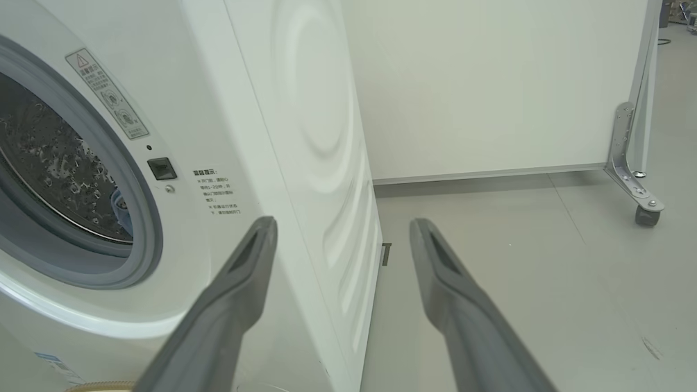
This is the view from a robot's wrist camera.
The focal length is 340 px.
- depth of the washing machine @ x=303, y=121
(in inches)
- roughly 14.8 inches
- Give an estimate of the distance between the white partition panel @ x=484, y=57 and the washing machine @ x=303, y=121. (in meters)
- roughly 0.543 meters
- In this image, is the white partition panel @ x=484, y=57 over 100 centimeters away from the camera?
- nope
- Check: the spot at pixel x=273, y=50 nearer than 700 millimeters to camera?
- yep
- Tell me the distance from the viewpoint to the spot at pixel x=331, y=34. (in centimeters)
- roughly 49.3 centimeters
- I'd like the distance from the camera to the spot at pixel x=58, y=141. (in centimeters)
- roughly 50.9 centimeters
